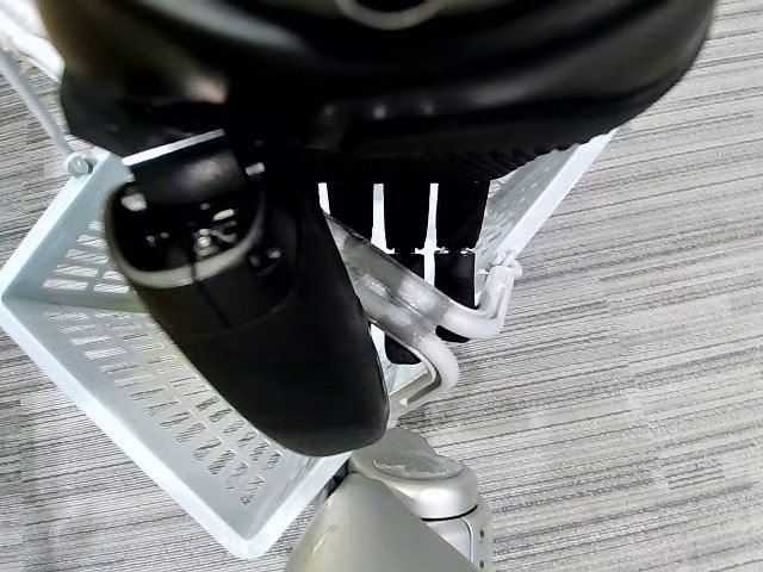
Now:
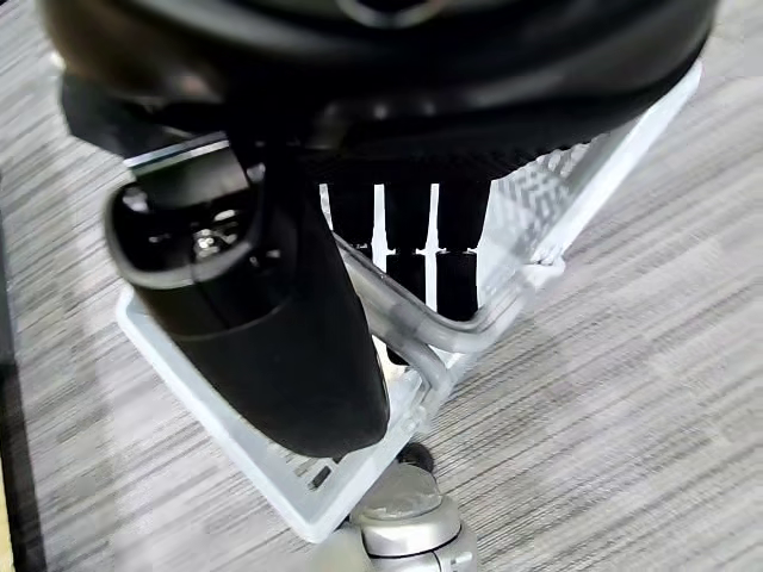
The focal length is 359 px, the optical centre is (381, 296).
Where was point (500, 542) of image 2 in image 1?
hidden
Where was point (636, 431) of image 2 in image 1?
[607, 461]
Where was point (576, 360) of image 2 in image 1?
[577, 376]
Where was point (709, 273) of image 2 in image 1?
[734, 338]
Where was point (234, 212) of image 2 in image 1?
on the gripper
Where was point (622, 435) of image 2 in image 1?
[593, 460]
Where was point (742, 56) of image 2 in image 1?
out of view
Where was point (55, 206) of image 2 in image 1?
hidden
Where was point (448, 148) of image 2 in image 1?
on the gripper
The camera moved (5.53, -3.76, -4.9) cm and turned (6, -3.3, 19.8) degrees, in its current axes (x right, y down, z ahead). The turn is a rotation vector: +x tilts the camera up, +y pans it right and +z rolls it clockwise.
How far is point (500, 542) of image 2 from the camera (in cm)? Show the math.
Match in image 1: hidden, so can't triangulate
Estimated depth ≈ 53.7 cm
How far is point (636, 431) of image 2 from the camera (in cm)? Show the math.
Match in image 1: (607, 461)
Lens distortion: small
Without the rotation = (607, 461) rotated by (-6, 3.3, -19.8) degrees = (702, 417)
Shift in x = 702 − 636 = 66 px
Pixels from centre = 702 − 381 = 321 px
Depth = (focal length × move right − pixels from centre × move ahead) ÷ shift = (359 × 5.53 − 321 × (-4.9)) ÷ 66 = (1985.27 − (-1572.9)) ÷ 66 = 3558.17 ÷ 66 = 53.9 cm
